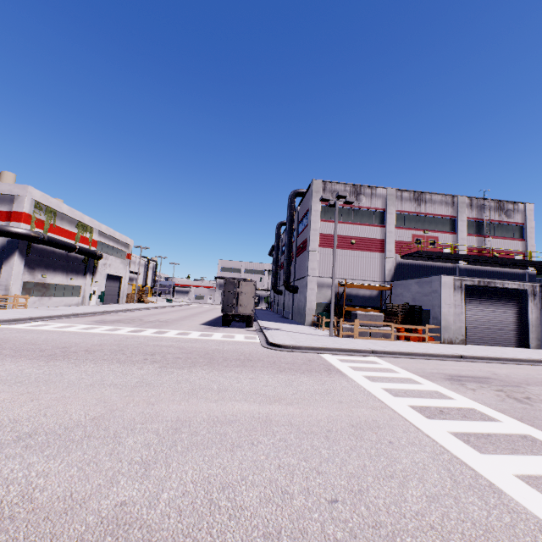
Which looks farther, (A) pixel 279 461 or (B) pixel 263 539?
(A) pixel 279 461

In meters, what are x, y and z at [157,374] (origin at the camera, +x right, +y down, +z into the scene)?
(-3.41, 3.11, 8.12)

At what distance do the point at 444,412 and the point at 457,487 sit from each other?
329cm

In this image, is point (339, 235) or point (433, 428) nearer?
point (433, 428)

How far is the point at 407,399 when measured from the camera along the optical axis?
750 centimetres

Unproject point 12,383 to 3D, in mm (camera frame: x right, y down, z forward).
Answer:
(-6310, 2737, 6609)

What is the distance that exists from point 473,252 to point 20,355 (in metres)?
36.5

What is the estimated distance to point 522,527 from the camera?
3.19 meters

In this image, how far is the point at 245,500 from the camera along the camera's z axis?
10.8ft

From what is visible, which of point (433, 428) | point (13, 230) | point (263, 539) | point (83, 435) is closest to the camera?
point (263, 539)

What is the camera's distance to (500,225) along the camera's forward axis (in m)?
29.8

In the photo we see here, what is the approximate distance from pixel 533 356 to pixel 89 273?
43.3 meters

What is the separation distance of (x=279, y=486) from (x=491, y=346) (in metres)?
22.8

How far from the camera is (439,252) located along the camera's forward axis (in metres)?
25.2

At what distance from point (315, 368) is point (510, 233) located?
32423mm

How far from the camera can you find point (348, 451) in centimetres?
457

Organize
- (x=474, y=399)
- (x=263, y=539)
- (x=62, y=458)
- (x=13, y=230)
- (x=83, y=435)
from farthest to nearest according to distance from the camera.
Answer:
1. (x=13, y=230)
2. (x=474, y=399)
3. (x=83, y=435)
4. (x=62, y=458)
5. (x=263, y=539)

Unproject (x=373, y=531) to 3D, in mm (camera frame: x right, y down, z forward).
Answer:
(1120, 2858, 2975)

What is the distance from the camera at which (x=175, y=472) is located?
12.2 ft

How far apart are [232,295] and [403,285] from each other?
15370mm

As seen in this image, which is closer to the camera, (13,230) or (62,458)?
(62,458)

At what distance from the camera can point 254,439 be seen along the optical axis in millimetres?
4770

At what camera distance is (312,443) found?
4.77 metres
